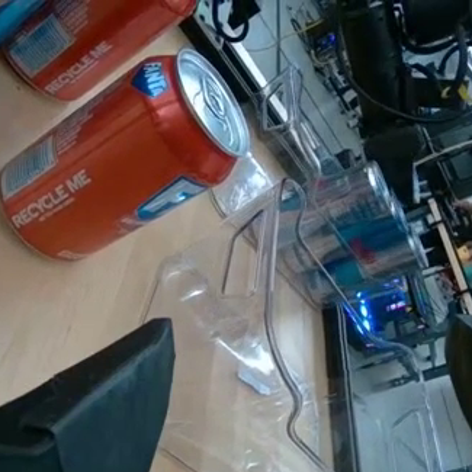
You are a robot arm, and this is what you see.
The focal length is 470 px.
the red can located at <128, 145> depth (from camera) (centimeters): 20.3
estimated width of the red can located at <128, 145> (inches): 2.3
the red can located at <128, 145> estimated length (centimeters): 12.6
